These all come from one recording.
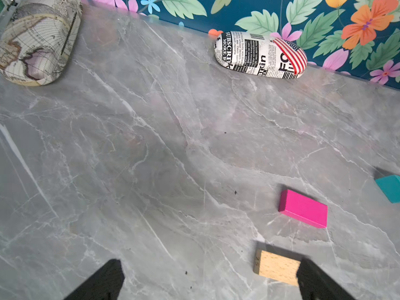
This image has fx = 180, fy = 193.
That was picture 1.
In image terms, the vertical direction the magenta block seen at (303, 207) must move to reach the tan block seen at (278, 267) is down.
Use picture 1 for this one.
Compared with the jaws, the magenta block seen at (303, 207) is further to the right in the image.
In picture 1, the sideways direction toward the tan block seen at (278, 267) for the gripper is right.
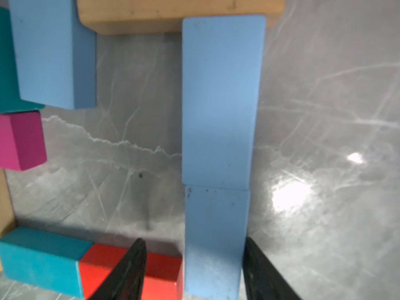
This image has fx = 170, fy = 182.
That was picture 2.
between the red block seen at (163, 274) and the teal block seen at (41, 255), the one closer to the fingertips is the red block.
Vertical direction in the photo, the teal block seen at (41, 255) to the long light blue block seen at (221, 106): up.
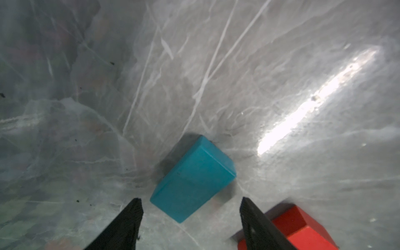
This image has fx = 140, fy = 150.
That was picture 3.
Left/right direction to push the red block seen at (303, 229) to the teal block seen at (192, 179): left.
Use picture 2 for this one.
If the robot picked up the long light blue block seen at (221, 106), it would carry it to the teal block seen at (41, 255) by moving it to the left in the frame.
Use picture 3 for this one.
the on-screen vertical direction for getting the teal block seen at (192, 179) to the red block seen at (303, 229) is down
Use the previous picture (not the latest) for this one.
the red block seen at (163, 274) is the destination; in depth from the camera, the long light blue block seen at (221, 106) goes farther
